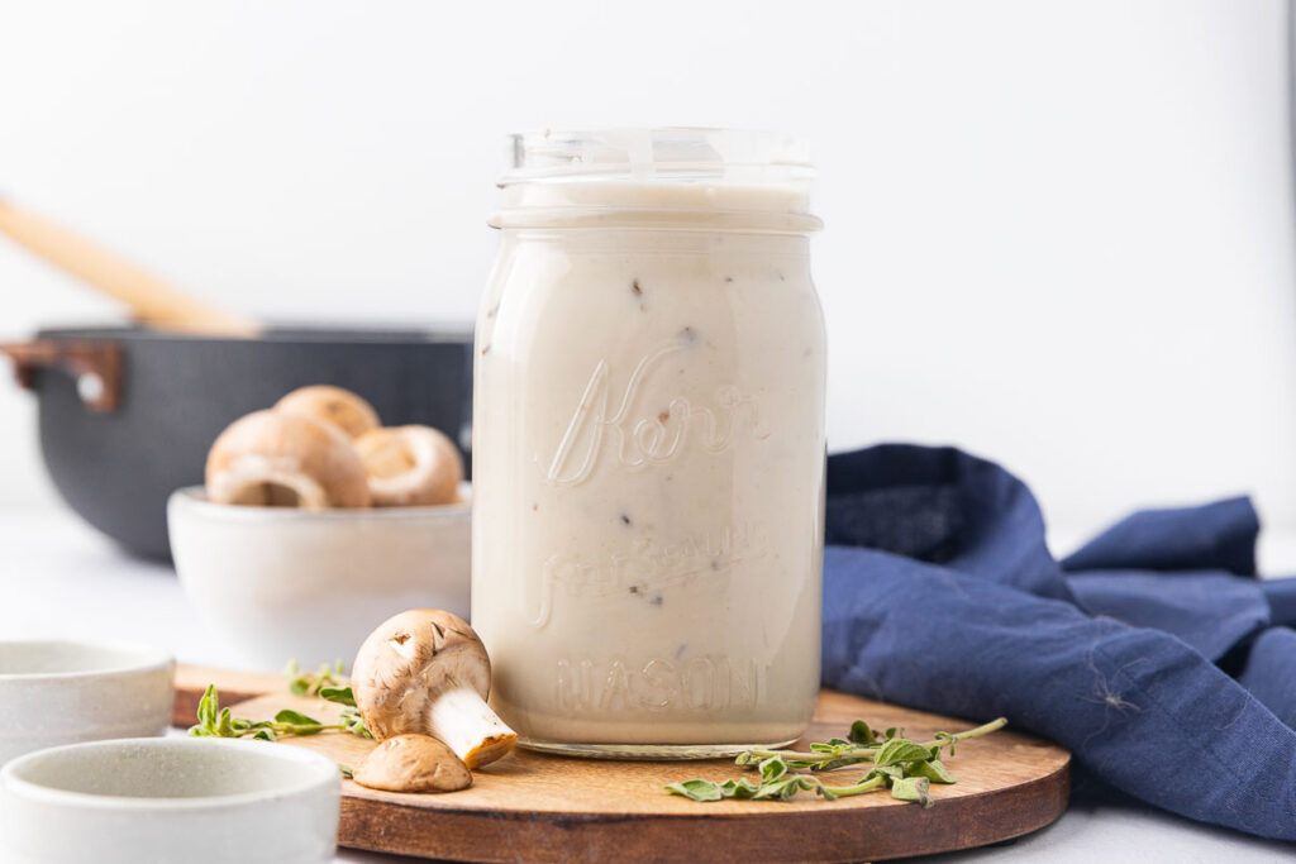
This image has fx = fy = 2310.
**Can you tell how far the fresh oregano sprig at <838, 754> is from the camera?**
24.1 inches

**Can you tell how far the cremini mushroom at <285, 464> is from the camera?**
30.0 inches

**Can you tell how far the white ceramic bowl at <313, 573> is from the camera?**
30.1 inches

**Can you tell how far the mason jar at <648, 445> is from the camera?**
24.0 inches

**The mason jar at <648, 445> — how wide is it in reality?**
3.6 inches

